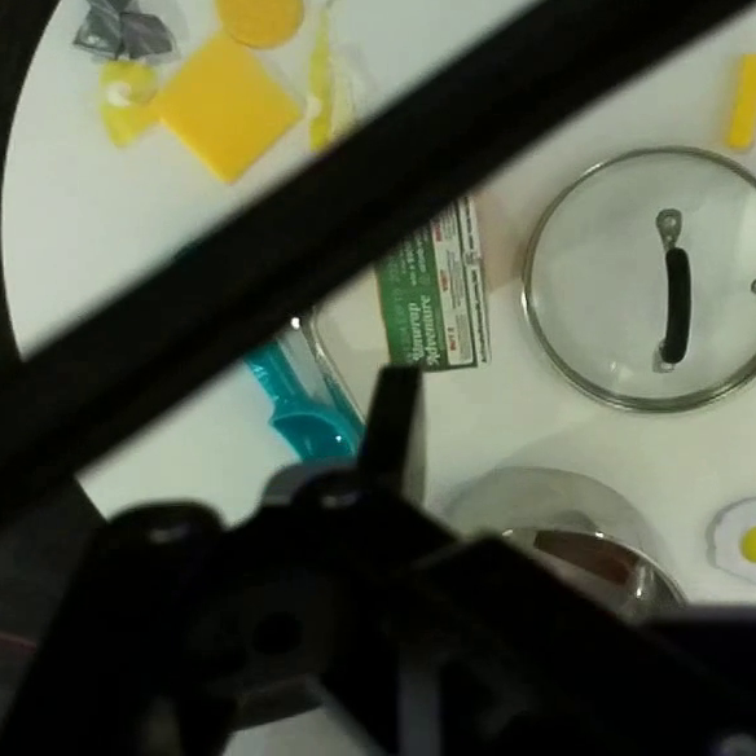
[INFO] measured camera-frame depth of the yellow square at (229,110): 545 millimeters
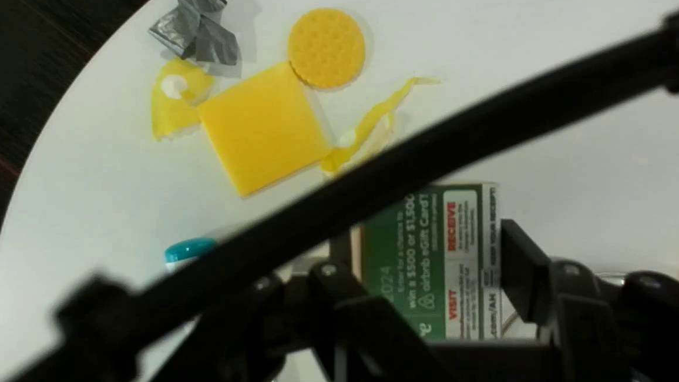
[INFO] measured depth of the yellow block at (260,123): 267 millimeters
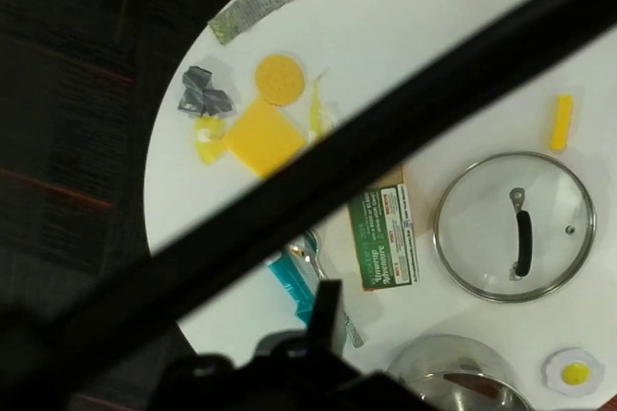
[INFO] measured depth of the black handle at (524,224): 486 millimeters
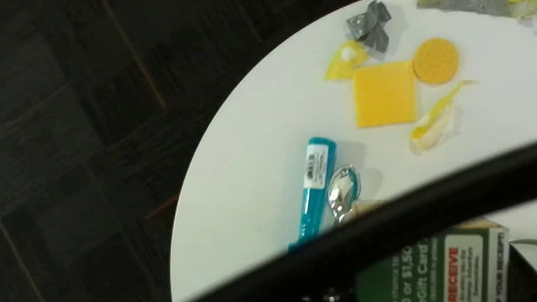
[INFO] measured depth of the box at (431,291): 149 millimeters
